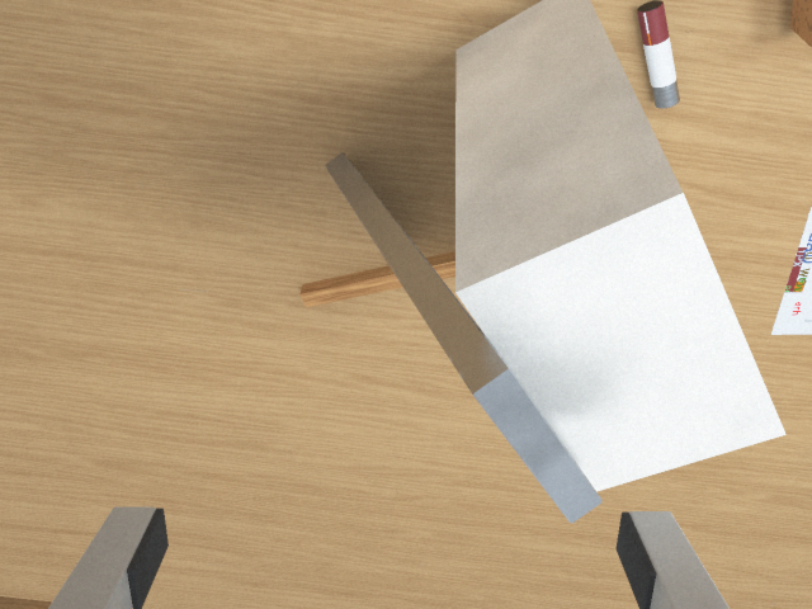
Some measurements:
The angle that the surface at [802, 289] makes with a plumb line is 90 deg.
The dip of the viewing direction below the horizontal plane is 51 deg.
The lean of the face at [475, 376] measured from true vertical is 0 deg.
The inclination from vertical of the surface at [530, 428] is 68 deg.
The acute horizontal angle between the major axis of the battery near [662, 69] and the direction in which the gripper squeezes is 67 deg.
